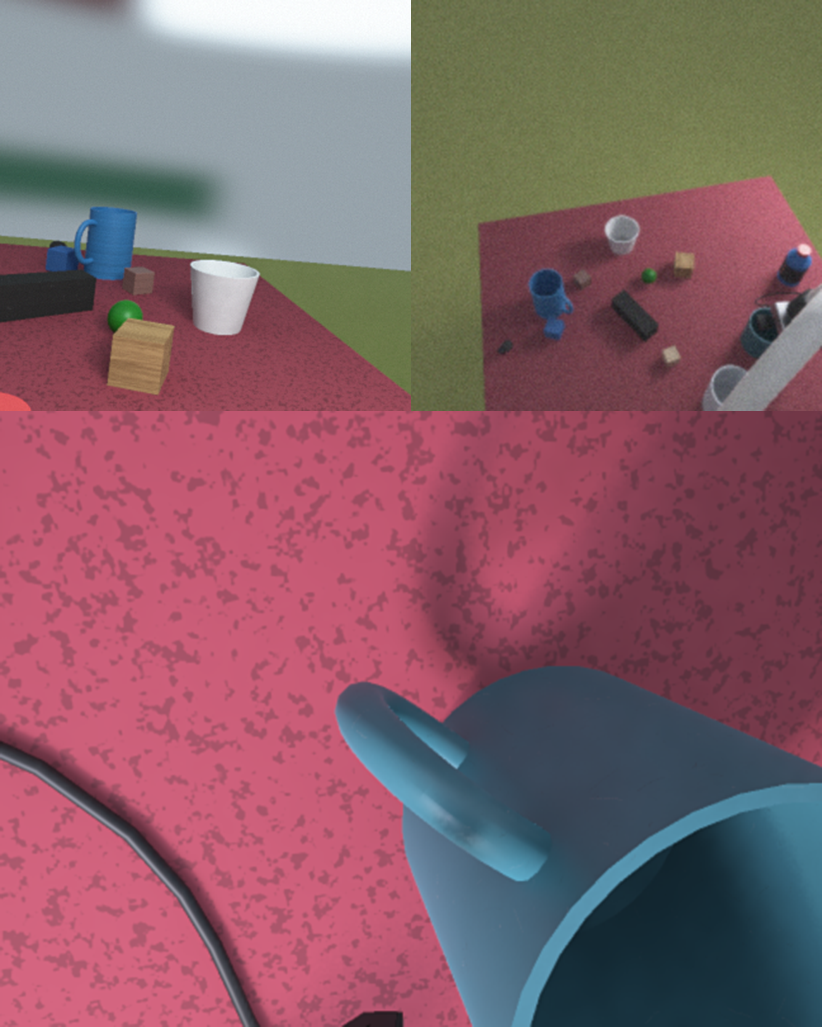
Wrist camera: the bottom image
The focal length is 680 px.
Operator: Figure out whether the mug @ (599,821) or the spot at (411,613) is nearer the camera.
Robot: The mug @ (599,821), it seems.
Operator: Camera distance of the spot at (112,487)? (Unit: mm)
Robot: I'd estimate 154 mm.
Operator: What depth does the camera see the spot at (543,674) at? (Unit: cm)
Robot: Close to 17.7 cm.
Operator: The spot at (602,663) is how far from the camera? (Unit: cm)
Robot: Close to 18.8 cm.
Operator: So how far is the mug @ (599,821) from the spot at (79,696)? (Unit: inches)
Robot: Somewhere around 4.9 in.
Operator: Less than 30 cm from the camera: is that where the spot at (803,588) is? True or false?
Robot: True
